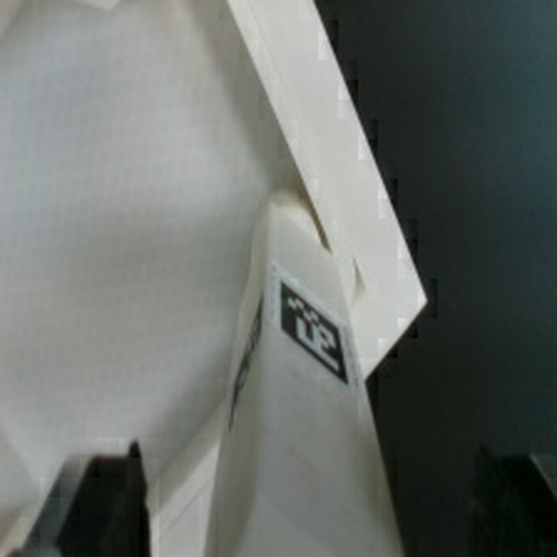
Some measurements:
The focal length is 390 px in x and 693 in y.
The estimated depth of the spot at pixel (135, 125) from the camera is 0.189 m.
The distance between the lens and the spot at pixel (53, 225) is 0.194 m.
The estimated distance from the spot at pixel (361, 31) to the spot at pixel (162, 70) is 0.095 m.
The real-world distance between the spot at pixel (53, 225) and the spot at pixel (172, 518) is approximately 0.100 m.
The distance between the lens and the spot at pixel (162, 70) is 0.186 m.
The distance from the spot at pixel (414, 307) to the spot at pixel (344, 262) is 0.035 m.
